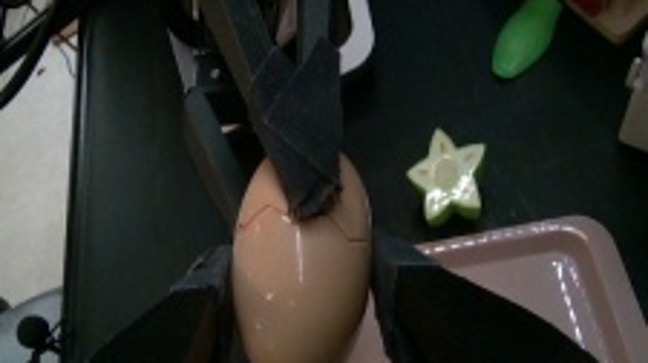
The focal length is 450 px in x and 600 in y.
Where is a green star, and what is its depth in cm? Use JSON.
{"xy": [444, 174], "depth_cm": 28.4}
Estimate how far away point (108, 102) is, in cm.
53.2
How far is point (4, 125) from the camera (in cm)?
215.5
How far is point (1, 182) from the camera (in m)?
1.97
